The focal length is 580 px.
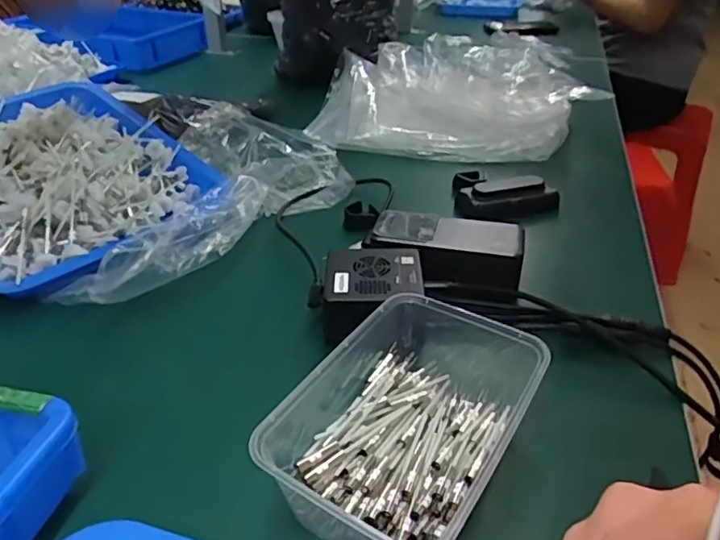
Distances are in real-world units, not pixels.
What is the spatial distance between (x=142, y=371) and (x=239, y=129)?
0.38 metres

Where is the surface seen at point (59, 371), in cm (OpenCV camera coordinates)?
(-23.9, 8.1, 46.4)

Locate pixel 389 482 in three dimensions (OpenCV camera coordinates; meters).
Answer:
(0.016, 0.118, 0.324)

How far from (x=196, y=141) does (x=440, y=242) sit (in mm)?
392

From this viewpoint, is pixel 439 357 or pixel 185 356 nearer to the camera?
pixel 439 357

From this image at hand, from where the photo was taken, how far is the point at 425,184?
2.679 ft

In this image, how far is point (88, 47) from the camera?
41.26 inches

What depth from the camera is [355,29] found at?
1023mm

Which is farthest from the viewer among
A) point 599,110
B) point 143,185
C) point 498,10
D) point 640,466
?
point 498,10

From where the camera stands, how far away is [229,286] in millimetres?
524

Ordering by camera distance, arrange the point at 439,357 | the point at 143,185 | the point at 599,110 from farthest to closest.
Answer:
the point at 599,110 > the point at 143,185 > the point at 439,357

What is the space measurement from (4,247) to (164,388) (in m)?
0.18

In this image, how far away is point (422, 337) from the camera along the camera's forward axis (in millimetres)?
443

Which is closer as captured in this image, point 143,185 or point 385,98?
point 143,185

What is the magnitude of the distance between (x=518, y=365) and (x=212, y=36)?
1.03 m

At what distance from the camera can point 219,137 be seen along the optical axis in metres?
0.74

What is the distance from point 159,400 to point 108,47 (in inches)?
33.39

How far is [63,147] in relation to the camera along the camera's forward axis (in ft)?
1.90

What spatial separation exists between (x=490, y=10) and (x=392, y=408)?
237.0cm

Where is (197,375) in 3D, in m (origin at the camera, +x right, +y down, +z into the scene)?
(-0.134, 0.087, 0.484)

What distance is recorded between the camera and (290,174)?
69.2 cm

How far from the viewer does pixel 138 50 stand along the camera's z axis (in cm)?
110.3

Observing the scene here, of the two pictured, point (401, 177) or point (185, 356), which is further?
point (401, 177)
